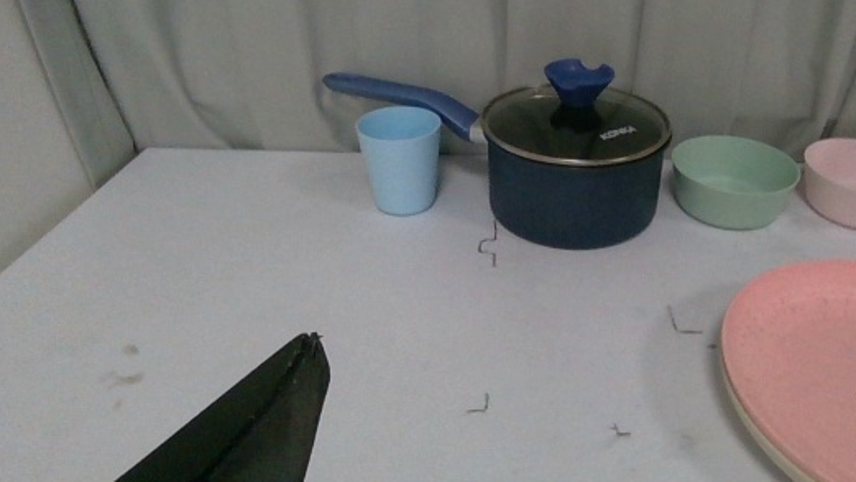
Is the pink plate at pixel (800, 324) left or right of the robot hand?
right
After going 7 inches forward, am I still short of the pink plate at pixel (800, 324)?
yes
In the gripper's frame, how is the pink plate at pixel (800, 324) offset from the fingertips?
right 7.6 inches, down 9.6 inches, forward 11.3 inches
